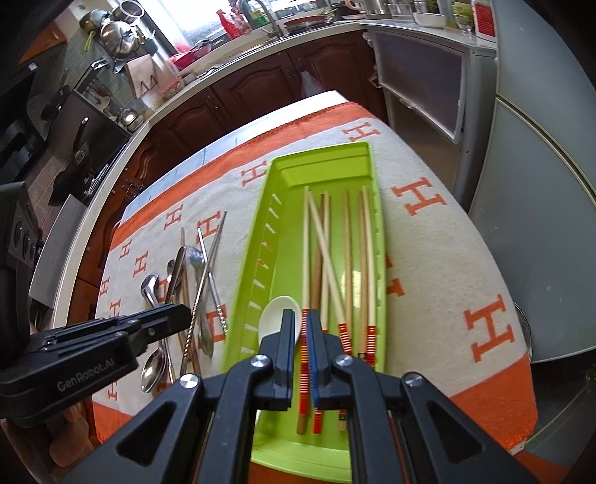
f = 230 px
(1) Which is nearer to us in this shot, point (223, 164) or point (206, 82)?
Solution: point (223, 164)
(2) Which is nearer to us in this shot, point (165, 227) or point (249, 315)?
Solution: point (249, 315)
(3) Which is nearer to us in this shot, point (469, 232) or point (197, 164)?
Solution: point (469, 232)
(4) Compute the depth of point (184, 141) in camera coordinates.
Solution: 92.5 cm
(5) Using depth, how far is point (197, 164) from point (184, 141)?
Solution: 69.7 cm
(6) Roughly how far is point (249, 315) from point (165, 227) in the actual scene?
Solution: 28.7 cm
